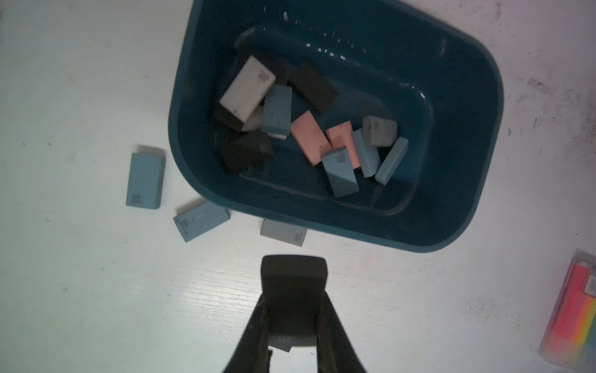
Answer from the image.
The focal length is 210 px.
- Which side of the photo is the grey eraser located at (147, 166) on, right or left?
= left
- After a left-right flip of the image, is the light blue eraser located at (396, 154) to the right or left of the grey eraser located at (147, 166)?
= left
